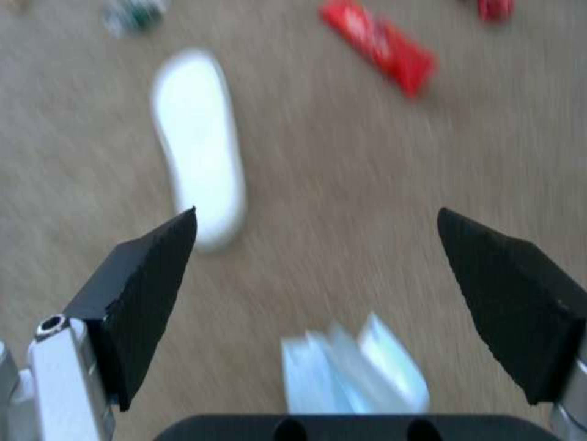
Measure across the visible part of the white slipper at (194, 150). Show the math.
Actual size: about 8.4 cm
Edges: (165, 156), (237, 143)
Size in pixels = sqrt((237 - 165)^2 + (156 - 143)^2) = 73 px
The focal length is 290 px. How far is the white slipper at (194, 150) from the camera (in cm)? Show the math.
Depth = focal length * actual size / size in pixels = 290 * 8.4 / 73 = 33.4 cm
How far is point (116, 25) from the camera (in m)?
0.502
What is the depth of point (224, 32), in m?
0.485
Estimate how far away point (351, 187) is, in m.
0.345
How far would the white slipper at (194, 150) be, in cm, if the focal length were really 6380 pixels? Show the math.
Depth = focal length * actual size / size in pixels = 6380 * 8.4 / 73 = 734.1 cm
